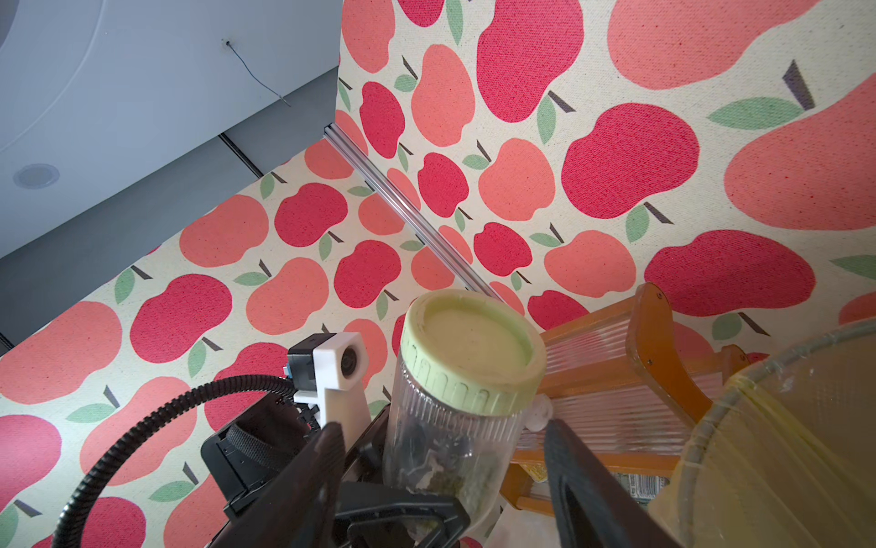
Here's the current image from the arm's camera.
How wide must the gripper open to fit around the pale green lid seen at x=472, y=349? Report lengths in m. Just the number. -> 0.070
